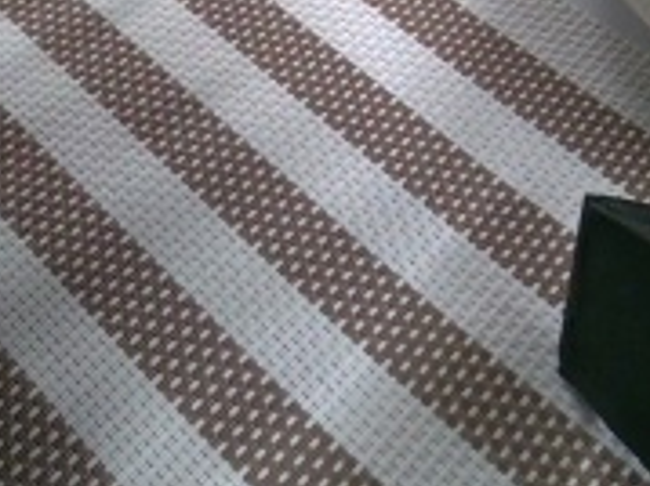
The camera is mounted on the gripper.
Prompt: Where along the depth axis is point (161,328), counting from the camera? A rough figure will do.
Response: Point (161,328) sits about 10 centimetres away.

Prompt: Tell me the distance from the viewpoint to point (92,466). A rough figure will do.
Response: About 9 centimetres.

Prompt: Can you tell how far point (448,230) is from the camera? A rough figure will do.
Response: Point (448,230) sits about 11 centimetres away.

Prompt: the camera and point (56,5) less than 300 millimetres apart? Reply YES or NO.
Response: YES

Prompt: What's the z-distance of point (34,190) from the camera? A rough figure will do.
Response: Roughly 11 centimetres.

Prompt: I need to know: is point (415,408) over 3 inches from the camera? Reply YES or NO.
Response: YES

